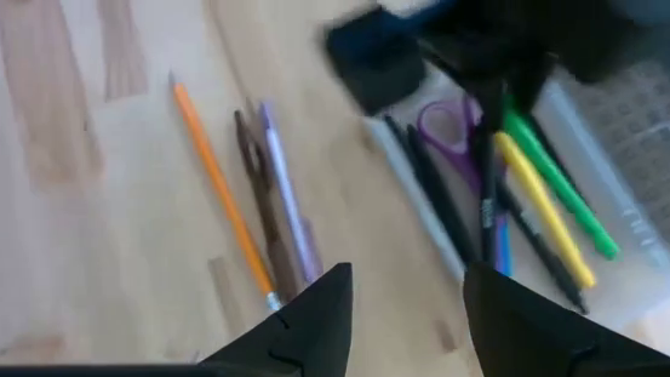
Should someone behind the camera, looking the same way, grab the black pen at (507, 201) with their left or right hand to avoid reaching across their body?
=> Right.
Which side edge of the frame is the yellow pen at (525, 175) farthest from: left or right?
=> Left.
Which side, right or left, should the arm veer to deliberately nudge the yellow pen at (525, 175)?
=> Right.
